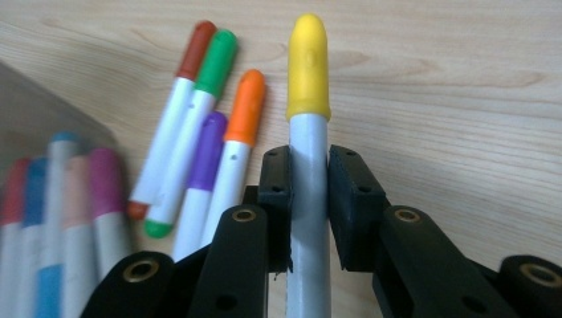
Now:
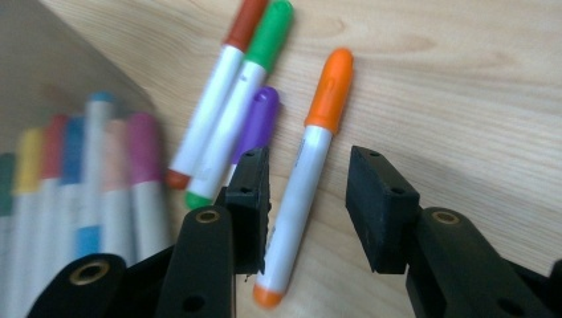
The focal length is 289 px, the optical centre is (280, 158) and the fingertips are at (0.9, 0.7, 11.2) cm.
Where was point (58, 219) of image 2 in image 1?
[20, 262]
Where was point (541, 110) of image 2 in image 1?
[465, 108]
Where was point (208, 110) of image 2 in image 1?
[164, 139]
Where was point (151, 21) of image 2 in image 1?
[110, 62]
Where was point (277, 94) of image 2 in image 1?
[225, 118]
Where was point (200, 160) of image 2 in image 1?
[158, 188]
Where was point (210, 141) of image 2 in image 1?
[166, 168]
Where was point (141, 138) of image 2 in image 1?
[101, 172]
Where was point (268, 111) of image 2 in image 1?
[217, 135]
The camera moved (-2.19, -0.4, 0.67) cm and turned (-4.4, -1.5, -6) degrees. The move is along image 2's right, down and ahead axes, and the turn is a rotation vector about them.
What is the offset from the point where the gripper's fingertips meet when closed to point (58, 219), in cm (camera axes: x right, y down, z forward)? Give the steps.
In image 1: (20, 262)
Lens distortion: small
Without the rotation = (20, 262) rotated by (4.4, 1.5, 6) degrees = (31, 210)
Shift in x = 31 - 58 = -27 px
Pixels from centre = 31 - 280 = -249 px
Depth = (focal length × move right - pixels from centre × move ahead) / shift = (289 × (-2.19) - (-249) × 0.67) / (-27) = (-632.91 - (-166.83)) / (-27) = -466.08 / (-27) = 17.3 cm
Right of the camera = (x - centre x) × depth / focal length = (58 - 280) × 17.3 / 289 = -13.3 cm
Down from the camera = (y - centre y) × depth / focal length = (219 - 158) × 17.3 / 289 = 3.7 cm
Offset = (right, down, depth) - fingertips = (-13.3, 3.7, 17.3) - (0.9, 0.7, 11.2) = (-14.2, 3.0, 6.1) cm
Between the fingers? no
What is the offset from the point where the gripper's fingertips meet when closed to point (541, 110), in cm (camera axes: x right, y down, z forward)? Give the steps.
In image 1: (465, 108)
Lens distortion: small
Without the rotation = (465, 108) rotated by (4.4, 1.5, 6) degrees = (484, 105)
Shift in x = 484 - 541 = -57 px
Pixels from centre = 484 - 280 = 204 px
Depth = (focal length × move right - pixels from centre × move ahead) / shift = (289 × (-2.19) - 204 × 0.67) / (-57) = (-632.91 - 136.68) / (-57) = -769.59 / (-57) = 13.5 cm
Right of the camera = (x - centre x) × depth / focal length = (541 - 280) × 13.5 / 289 = 12.2 cm
Down from the camera = (y - centre y) × depth / focal length = (110 - 158) × 13.5 / 289 = -2.2 cm
Offset = (right, down, depth) - fingertips = (12.2, -2.2, 13.5) - (0.9, 0.7, 11.2) = (11.3, -2.9, 2.3) cm
Between the fingers? no
